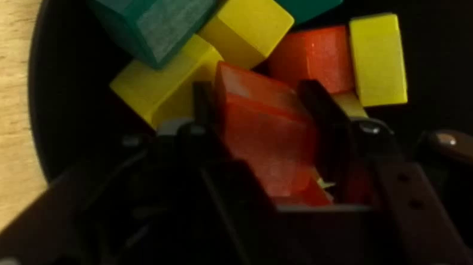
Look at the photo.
### Quick question, how long is the yellow-green block near (374, 30), in cm?
3.7 centimeters

### From this vantage point, how far off is the yellow-green block near (374, 30), in cm?
17.9 centimeters

